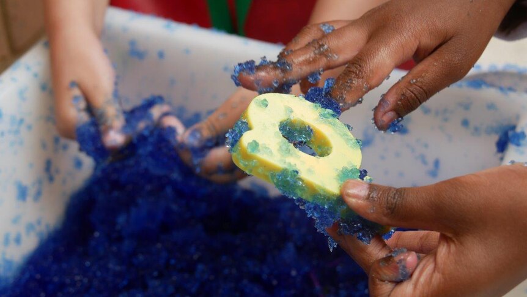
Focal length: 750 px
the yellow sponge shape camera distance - 0.362 m
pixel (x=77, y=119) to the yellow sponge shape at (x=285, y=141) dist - 0.220 m
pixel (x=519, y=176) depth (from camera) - 0.355 m
